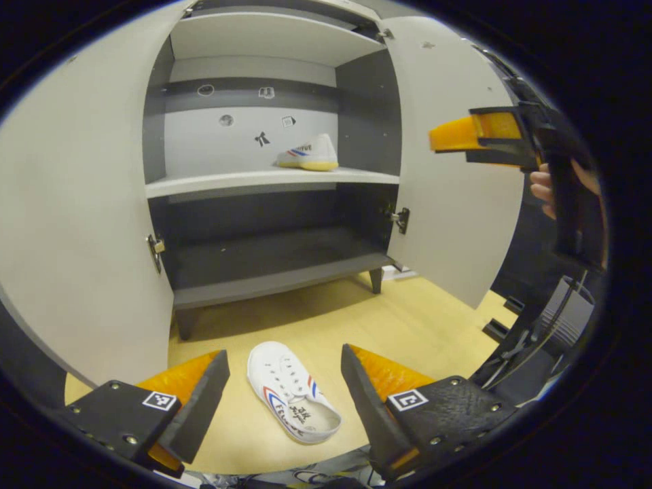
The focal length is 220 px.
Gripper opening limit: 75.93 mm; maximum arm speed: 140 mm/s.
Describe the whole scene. An open cabinet with white doors and a dark interior stands on a pale yellow surface. One white shoe sits on its middle shelf, and another lies in front of it between orange and black gripper jaws. A hand and another orange and black gripper are visible on the right.
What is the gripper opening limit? The gripper opening limit is 75.93 mm.
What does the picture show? It shows a gripper near a white shoe in front of an open cabinet with another white shoe on a shelf.
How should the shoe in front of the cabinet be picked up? Grip it gently by its sides so that the shoe isn't crushed.
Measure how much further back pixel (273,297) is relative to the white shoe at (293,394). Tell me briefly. I'd say 11 inches.
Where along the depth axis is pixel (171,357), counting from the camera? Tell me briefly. Looks like 11 inches.
